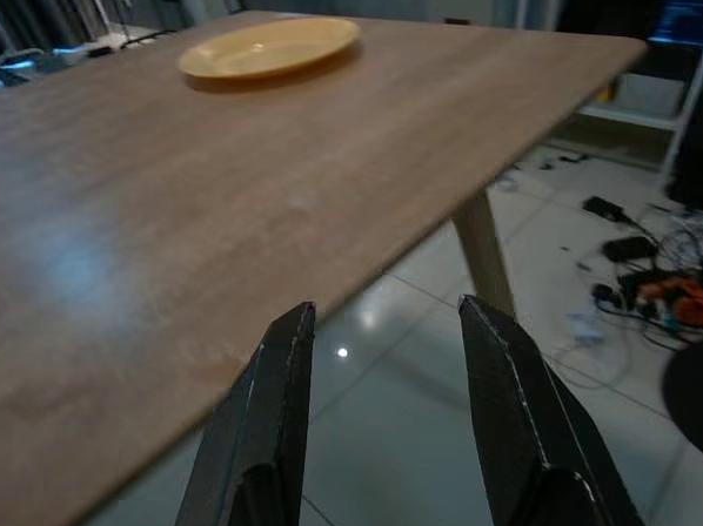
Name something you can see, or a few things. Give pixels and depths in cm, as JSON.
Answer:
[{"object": "plate", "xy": [268, 48], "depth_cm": 53.8}]

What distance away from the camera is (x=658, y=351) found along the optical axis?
3.248 ft

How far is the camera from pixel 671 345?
994 mm

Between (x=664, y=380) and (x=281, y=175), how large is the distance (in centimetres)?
94.8

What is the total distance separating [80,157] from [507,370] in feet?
1.256

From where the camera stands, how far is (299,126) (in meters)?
0.351

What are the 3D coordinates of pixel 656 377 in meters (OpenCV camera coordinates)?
(0.595, 0.223, 0.940)

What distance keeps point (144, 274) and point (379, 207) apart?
12.2 cm

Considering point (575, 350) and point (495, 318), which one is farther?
point (575, 350)

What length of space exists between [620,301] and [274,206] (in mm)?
1073

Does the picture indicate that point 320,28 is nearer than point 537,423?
No

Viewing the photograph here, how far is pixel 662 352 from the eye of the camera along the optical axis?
38.83 inches

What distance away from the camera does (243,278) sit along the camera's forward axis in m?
0.220

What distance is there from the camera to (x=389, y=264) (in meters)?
0.217

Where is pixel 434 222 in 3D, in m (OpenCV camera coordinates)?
(0.041, -0.020, 0.236)

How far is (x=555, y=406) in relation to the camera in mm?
73

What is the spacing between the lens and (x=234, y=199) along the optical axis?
0.279 m

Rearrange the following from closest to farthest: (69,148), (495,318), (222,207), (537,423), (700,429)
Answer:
(537,423), (495,318), (222,207), (69,148), (700,429)
